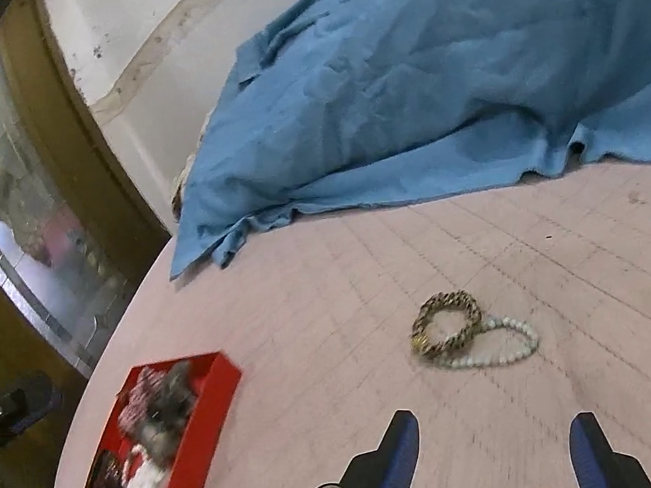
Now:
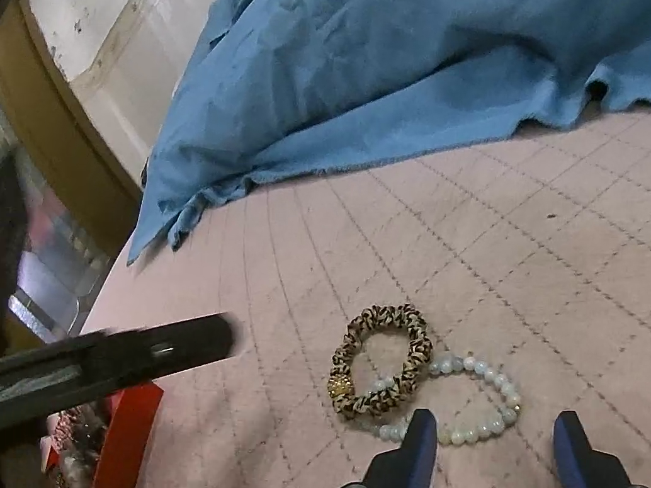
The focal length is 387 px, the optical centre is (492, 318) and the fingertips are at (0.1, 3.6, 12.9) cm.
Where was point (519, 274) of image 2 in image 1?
[530, 271]
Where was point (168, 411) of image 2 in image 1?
[251, 383]
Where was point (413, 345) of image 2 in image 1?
[469, 313]
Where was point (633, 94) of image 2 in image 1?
[603, 148]
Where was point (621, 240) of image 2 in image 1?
[593, 249]
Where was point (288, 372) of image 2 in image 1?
[372, 341]
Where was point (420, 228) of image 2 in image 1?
[460, 246]
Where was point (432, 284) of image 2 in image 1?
[475, 279]
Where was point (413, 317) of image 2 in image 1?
[467, 297]
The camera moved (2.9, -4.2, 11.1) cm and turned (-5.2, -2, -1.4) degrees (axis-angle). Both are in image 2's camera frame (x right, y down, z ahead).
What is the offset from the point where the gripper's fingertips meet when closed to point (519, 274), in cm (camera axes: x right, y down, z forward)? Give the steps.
Same point in image 1: (530, 271)
Lens distortion: small
With the camera's turn undone = (530, 271) rotated by (5.2, 2, 1.4) degrees = (546, 236)
Disparity in y = 236 - 274 = -38 px
Pixels from centre = 236 - 318 = -82 px
Depth = (focal length · move down - pixels from centre · move ahead) / disparity = (387 · (-4.2) - (-82) · 11.1) / (-38) = (-1625.4 - (-910.2)) / (-38) = -715.2 / (-38) = 18.8 cm
Right of the camera = (x - centre x) · depth / focal length = (519 - 492) · 18.8 / 387 = 1.3 cm
Down from the camera = (y - centre y) · depth / focal length = (274 - 318) · 18.8 / 387 = -2.1 cm
From the fingertips = (right, down, depth) - fingertips = (1.3, -2.1, 18.8) - (0.1, 3.6, 12.9) = (1.2, -5.7, 5.9) cm
Would closing now pinch that exact spot? no
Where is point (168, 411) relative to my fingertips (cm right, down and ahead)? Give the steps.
Same point in image 1: (251, 383)
Lens distortion: too large to triangulate
Depth ≈ 21.1 cm
Right of the camera ≈ -24.8 cm
Down from the camera ≈ 7.1 cm
From the fingertips = (right, down, depth) - fingertips = (-24.8, 7.1, 21.1) - (0.1, 3.6, 12.9) = (-24.9, 3.5, 8.2) cm
Would closing now pinch that exact spot? no
